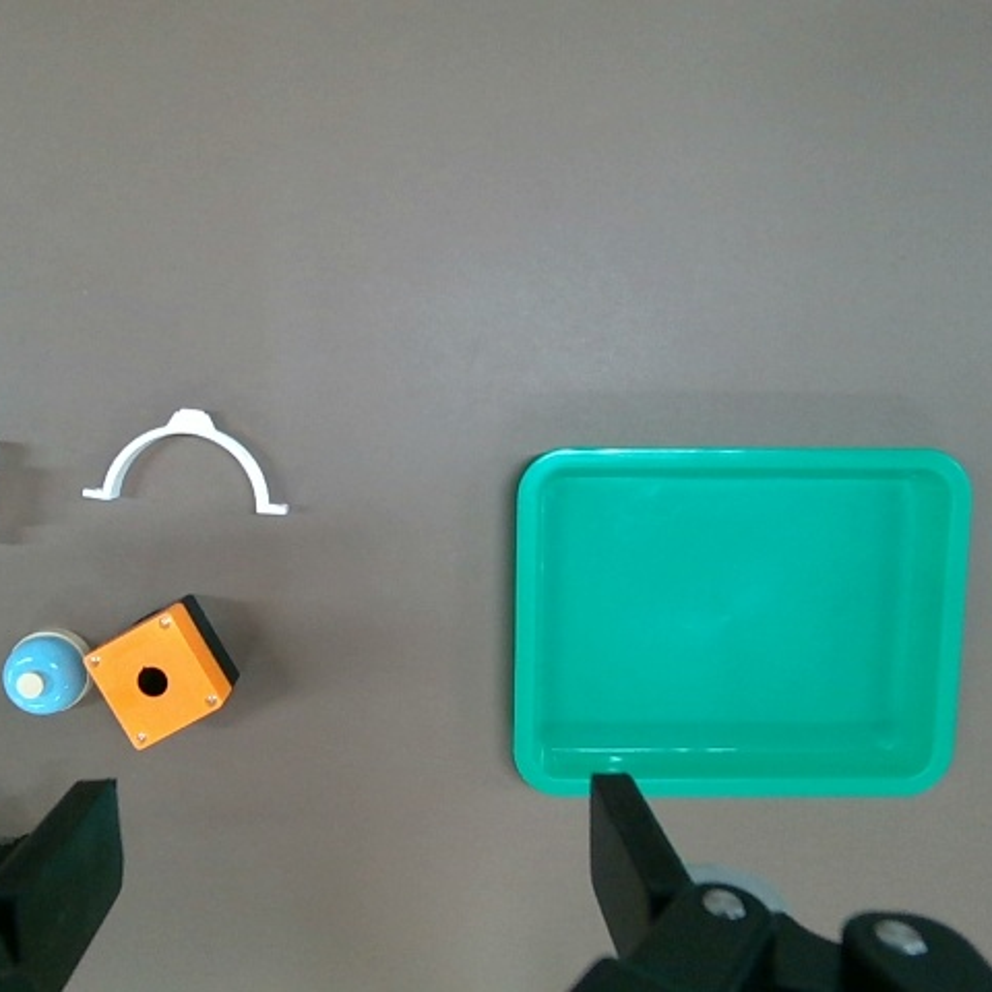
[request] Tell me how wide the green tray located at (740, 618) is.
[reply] 32.7 cm.
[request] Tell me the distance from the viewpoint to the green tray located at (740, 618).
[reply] 61.5 cm.
